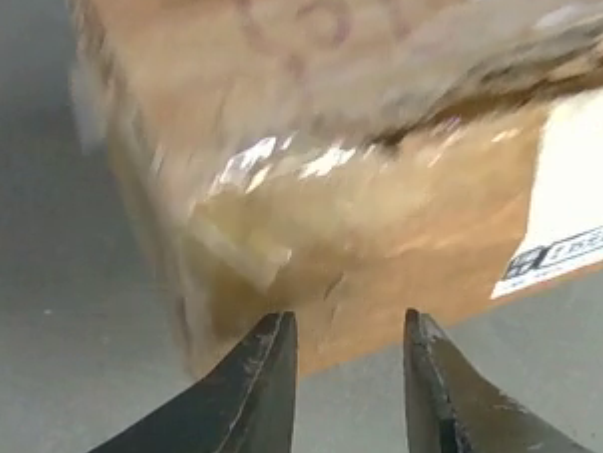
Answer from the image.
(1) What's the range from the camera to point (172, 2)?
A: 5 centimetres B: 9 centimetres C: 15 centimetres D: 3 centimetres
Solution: C
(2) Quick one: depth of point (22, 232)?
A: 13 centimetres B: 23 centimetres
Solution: B
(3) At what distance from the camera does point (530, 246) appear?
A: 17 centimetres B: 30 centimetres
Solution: A
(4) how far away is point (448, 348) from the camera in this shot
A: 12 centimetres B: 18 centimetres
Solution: A
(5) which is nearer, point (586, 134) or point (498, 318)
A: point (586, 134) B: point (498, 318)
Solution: A
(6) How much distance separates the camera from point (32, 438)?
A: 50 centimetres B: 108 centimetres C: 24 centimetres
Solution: C
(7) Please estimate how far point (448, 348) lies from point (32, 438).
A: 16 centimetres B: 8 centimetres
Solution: A
